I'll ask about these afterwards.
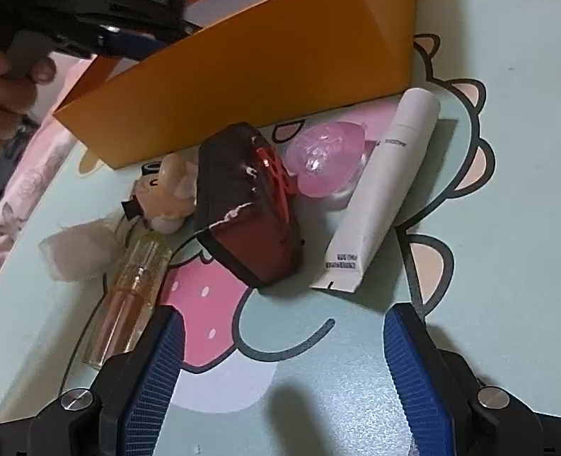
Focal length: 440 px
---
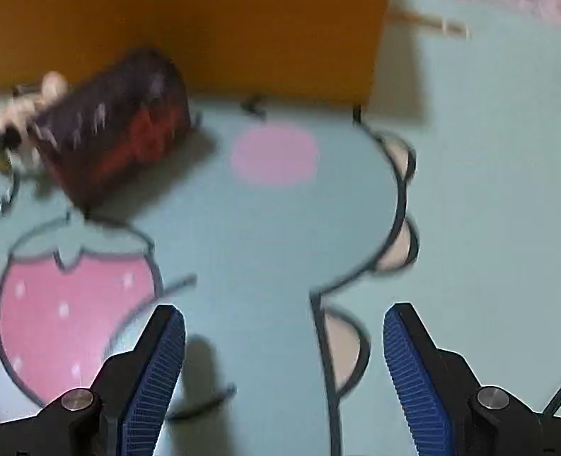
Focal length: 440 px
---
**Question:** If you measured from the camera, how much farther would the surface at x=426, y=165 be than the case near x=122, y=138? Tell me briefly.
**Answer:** 1.1 inches, approximately.

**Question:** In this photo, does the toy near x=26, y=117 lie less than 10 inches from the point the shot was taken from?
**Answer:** Yep.

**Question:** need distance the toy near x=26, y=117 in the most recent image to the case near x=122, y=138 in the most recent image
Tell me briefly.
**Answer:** They're about 1.7 inches apart.

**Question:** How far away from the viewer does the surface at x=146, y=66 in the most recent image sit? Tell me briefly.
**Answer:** Estimated at 5.7 inches.

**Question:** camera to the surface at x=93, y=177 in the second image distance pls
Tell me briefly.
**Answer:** 5.6 inches or so.

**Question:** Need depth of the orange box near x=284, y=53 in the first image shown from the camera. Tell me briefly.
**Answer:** 7.3 inches from the camera.

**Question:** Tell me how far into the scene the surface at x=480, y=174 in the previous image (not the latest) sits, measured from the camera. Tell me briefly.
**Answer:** I'd estimate 5.6 inches.

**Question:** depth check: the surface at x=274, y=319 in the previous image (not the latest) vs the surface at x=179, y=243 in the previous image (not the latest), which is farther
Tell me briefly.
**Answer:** The surface at x=179, y=243 in the previous image (not the latest) is more distant.

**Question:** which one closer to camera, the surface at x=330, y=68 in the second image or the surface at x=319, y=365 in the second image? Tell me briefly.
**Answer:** Pretty sure it's the surface at x=319, y=365 in the second image.

